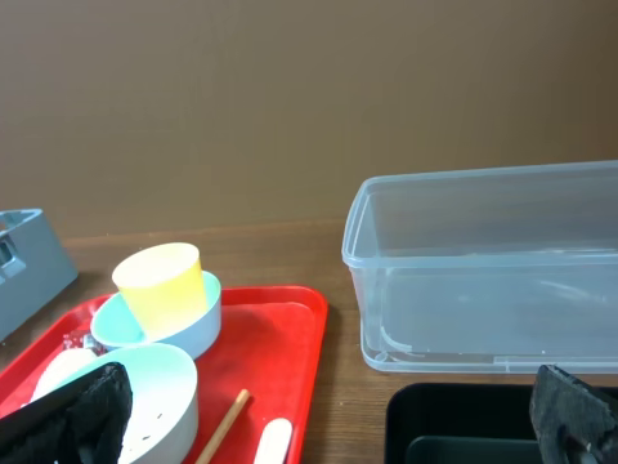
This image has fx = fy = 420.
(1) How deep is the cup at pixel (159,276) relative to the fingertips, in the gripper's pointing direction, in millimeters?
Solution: ~233 millimeters
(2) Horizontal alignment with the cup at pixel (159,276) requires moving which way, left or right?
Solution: Left
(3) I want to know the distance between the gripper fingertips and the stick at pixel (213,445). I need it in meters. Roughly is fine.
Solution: ~0.24 meters
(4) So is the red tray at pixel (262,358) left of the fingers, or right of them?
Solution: Left
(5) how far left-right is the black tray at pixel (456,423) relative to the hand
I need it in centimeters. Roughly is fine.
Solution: Right: 8 centimeters
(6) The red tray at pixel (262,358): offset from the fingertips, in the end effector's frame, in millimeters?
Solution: Left: 63 millimeters, down: 188 millimeters and forward: 220 millimeters
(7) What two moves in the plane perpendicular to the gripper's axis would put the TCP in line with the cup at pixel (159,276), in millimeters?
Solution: Left: 147 millimeters and down: 111 millimeters
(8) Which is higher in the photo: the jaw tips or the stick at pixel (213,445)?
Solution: The jaw tips
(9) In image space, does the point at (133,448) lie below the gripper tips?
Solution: Yes
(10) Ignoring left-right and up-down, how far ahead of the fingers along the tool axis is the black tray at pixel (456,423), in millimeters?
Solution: ~124 millimeters
